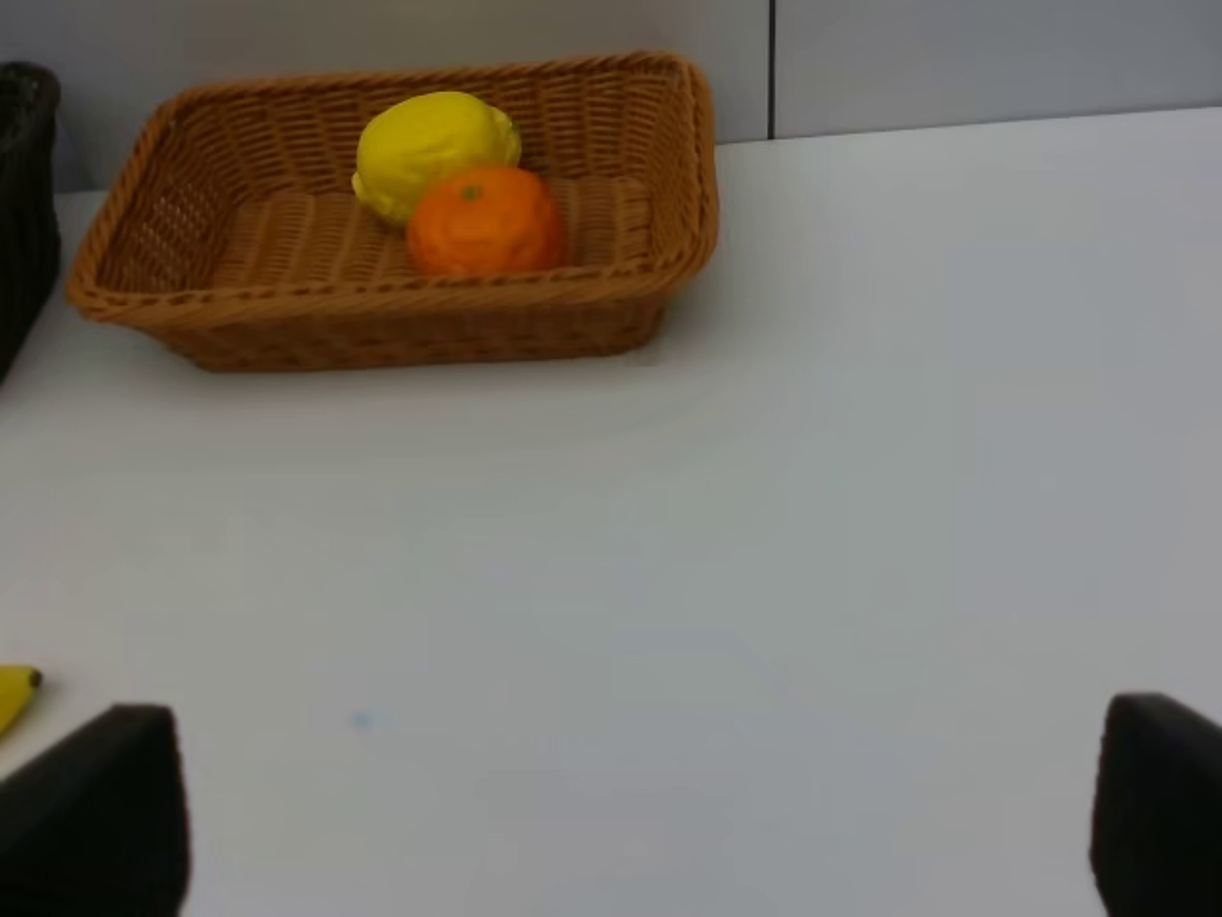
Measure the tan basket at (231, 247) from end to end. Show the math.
Actual size ≈ 29.6 cm
Opposite edges: (87, 239), (716, 197)
Size in pixels = √((716 - 87)² + (239 - 197)²) = 630 px
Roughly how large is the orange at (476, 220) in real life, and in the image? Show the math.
Actual size ≈ 7.0 cm
Opposite edges: (411, 220), (560, 220)
Size in pixels = 560 - 411 = 149 px
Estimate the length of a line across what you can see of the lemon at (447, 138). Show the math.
Actual size ≈ 8.5 cm
Opposite edges: (353, 188), (500, 111)
Size in pixels = √((500 - 353)² + (188 - 111)²) = 166 px
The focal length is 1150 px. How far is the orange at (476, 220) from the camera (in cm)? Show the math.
Depth = focal length × actual size / size in pixels = 1150 × 7.0 / 149 = 54.0 cm
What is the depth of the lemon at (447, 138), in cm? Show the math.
Depth = focal length × actual size / size in pixels = 1150 × 8.5 / 166 = 58.9 cm
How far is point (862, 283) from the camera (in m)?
0.581
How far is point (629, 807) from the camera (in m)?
0.402
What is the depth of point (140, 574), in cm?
50.1
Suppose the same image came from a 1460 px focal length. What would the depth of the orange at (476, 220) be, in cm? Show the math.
Depth = focal length × actual size / size in pixels = 1460 × 7.0 / 149 = 68.6 cm
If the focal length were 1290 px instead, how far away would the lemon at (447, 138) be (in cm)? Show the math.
Depth = focal length × actual size / size in pixels = 1290 × 8.5 / 166 = 66.1 cm
